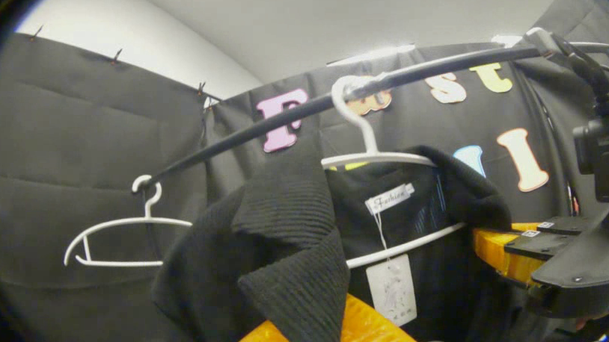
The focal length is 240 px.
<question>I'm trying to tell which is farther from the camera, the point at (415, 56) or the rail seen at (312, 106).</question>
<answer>the point at (415, 56)</answer>
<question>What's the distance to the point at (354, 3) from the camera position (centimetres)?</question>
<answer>173 cm</answer>
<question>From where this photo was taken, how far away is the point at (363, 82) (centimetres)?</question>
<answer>23 cm</answer>
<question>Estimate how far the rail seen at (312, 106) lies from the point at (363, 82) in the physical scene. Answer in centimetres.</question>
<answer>7 cm</answer>
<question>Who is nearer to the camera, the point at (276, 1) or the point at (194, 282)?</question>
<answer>the point at (194, 282)</answer>
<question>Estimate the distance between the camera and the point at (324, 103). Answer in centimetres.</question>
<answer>26 cm</answer>
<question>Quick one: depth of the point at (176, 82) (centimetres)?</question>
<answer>122 cm</answer>
